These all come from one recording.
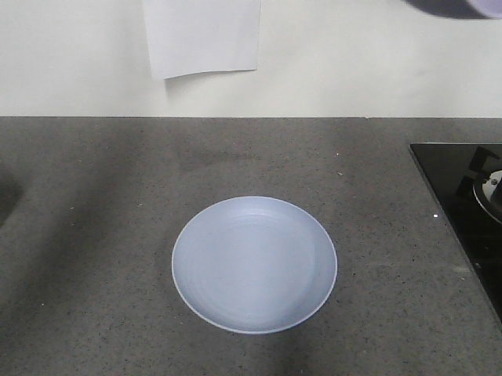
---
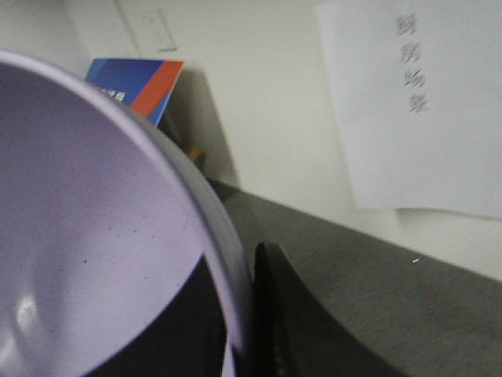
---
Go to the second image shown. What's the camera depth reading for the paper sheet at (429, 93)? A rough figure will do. 55 centimetres.
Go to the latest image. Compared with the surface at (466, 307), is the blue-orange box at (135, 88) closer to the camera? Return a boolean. False
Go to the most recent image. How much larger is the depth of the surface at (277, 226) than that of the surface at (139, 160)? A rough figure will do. 80 centimetres.
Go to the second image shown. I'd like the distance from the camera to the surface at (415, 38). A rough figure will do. 53 centimetres.
